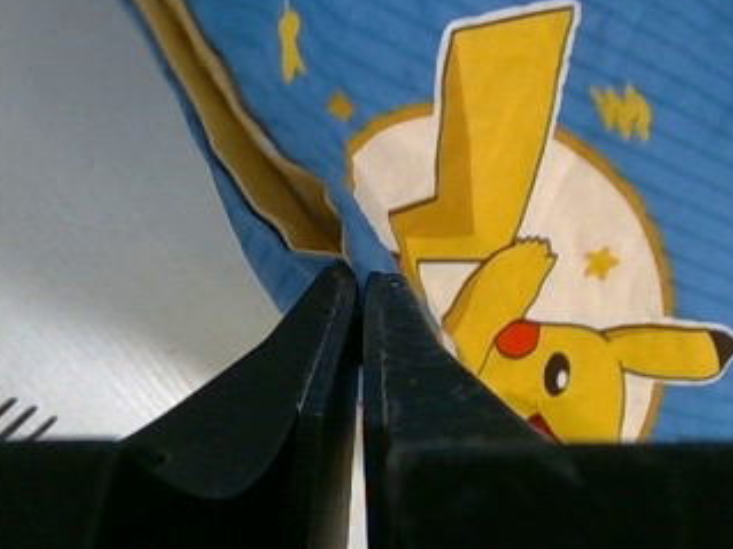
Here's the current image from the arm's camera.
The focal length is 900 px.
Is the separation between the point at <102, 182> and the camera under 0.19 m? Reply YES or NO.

NO

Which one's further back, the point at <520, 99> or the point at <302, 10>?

point at <520, 99>

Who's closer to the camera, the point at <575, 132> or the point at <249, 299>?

point at <249, 299>

